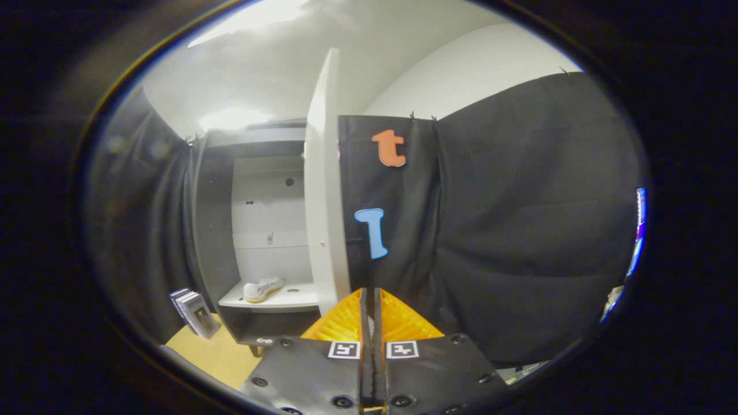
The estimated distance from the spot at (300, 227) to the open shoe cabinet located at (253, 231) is 0.195 meters.
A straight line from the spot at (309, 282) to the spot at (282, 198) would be 0.395 meters long.
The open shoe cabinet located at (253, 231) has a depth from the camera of 0.638 meters.
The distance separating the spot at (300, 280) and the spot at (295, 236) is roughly 0.205 meters.
